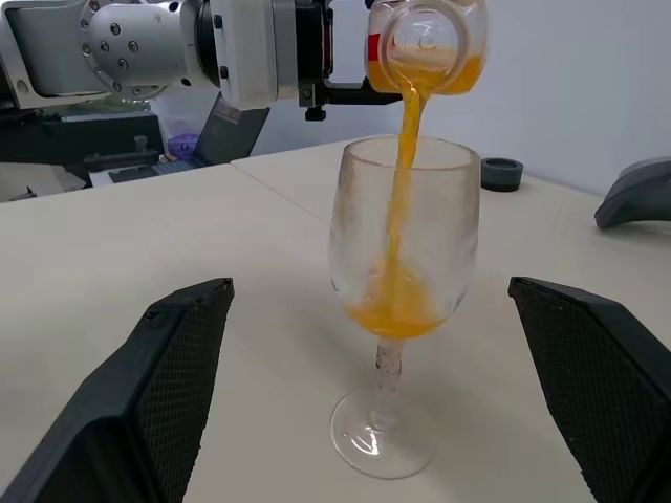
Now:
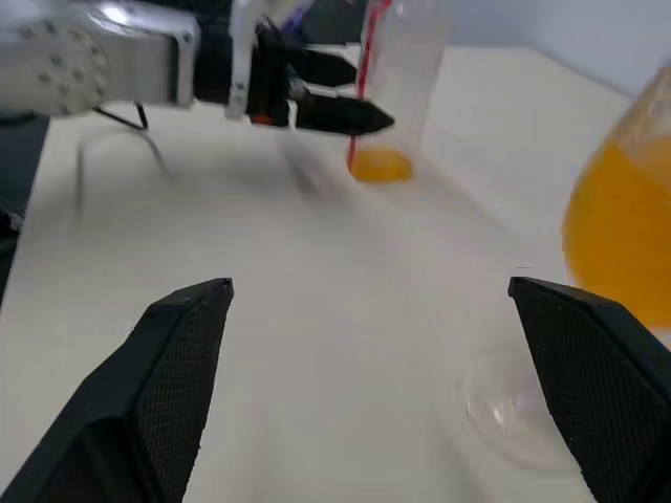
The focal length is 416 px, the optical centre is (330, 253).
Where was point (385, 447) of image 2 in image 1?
out of view
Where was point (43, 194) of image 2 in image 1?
out of view
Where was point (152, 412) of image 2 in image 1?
on the gripper
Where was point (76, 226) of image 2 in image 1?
out of view
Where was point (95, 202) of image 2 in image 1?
out of view
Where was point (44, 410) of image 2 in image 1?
out of view
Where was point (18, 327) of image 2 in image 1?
out of view
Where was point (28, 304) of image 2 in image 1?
out of view
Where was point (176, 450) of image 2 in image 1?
on the gripper
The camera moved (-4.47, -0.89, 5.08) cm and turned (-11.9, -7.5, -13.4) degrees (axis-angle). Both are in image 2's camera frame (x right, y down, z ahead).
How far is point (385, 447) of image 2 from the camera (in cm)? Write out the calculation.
Same point in image 1: out of view, so can't triangulate
Estimated depth ≈ 18.8 cm
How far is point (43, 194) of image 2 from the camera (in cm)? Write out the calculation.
Same point in image 1: out of view, so can't triangulate
Estimated depth ≈ 29.6 cm
